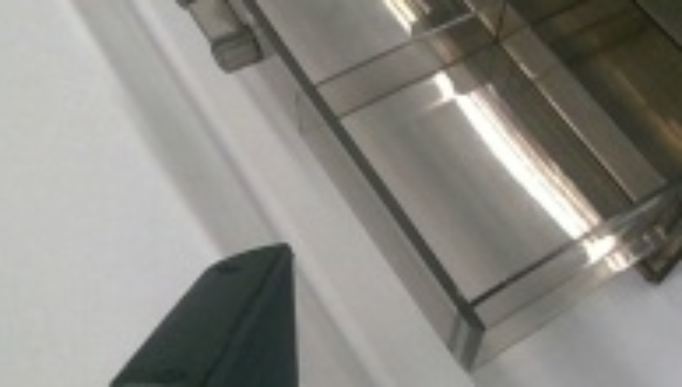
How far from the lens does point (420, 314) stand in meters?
0.215

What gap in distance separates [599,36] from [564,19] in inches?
0.54

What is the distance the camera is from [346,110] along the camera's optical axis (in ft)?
0.833

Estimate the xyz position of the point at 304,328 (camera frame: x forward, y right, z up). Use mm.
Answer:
(212, -10, -38)

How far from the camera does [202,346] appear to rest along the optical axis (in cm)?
7.7

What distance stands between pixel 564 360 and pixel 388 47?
0.407 ft

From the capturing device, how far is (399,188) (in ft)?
0.781

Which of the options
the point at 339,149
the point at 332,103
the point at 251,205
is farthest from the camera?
the point at 332,103

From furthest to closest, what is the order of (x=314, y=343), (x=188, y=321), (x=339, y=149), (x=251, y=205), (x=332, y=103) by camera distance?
(x=332, y=103), (x=251, y=205), (x=314, y=343), (x=339, y=149), (x=188, y=321)

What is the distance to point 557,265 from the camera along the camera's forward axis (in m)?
0.165

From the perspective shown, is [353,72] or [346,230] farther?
[353,72]

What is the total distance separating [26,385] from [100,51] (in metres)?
0.112

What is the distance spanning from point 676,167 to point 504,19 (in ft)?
0.240

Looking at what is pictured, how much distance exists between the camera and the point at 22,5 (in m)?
0.271

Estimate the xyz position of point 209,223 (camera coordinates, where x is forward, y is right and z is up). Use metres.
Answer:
(0.229, -0.037, -0.009)

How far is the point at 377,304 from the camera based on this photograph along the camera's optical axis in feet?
0.711

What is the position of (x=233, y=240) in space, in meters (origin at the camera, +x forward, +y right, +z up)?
(0.226, -0.030, -0.014)

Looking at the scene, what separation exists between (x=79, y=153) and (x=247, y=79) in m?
0.057

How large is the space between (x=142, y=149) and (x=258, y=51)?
0.189ft

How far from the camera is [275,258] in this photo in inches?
3.82

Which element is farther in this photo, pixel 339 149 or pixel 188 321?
pixel 339 149

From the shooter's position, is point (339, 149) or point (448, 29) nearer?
point (339, 149)

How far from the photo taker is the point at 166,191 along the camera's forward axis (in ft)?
0.769
